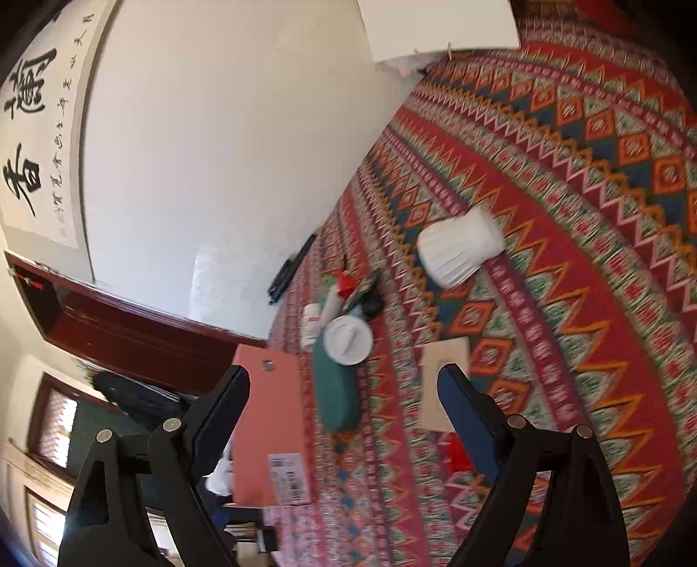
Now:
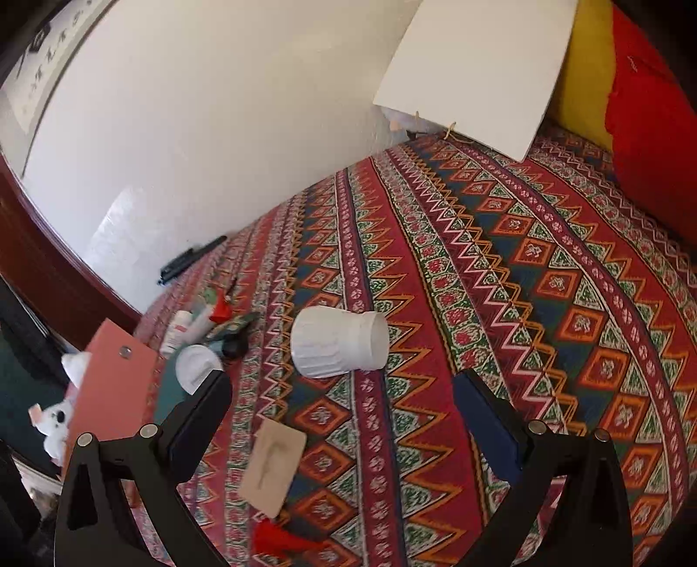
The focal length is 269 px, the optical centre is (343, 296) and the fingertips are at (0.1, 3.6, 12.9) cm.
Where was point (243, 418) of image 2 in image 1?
[404, 357]
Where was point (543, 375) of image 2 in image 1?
[625, 198]
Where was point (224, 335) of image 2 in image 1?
[359, 298]
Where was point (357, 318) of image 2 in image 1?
[468, 218]
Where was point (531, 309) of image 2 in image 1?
[591, 152]
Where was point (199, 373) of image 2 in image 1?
[348, 343]
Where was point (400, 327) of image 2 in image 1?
[502, 215]
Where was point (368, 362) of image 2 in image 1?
[491, 249]
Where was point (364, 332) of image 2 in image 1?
[476, 225]
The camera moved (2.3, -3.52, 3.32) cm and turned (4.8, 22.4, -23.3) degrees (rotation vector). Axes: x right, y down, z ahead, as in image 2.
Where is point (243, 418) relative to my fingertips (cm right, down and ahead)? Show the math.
Same point in image 1: (404, 357)
Lens distortion: too large to triangulate
Estimated depth ≈ 23.7 cm
Right of the camera ≈ -10.0 cm
Down from the camera ≈ 12.3 cm
Offset = (right, down, depth) − fingertips = (-10.0, 12.3, 23.7) − (0.1, 3.6, 12.9) = (-10.1, 8.7, 10.8) cm
Is that point where the fingertips would close? no
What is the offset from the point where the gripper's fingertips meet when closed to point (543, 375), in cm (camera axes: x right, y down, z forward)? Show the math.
Same point in image 1: (625, 198)
Lens distortion: too large to triangulate
Estimated depth ≈ 13.5 cm
Right of the camera ≈ 13.2 cm
Down from the camera ≈ 5.2 cm
Offset = (right, down, depth) − fingertips = (13.2, 5.2, 13.5) − (0.1, 3.6, 12.9) = (13.1, 1.6, 0.6) cm
Is that point where the fingertips would close? no
